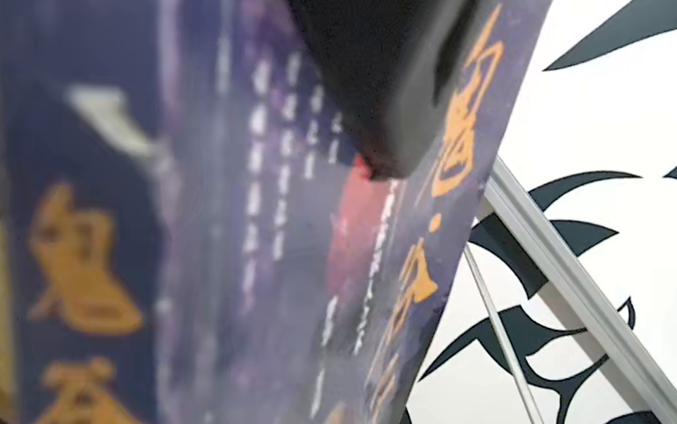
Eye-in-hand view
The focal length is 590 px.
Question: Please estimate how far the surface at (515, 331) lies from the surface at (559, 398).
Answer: about 9.4 cm

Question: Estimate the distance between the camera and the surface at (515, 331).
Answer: about 58.4 cm

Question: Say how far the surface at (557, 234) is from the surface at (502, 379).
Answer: about 17.0 cm

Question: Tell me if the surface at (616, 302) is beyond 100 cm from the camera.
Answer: no

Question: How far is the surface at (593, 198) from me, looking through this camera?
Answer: about 52.9 cm

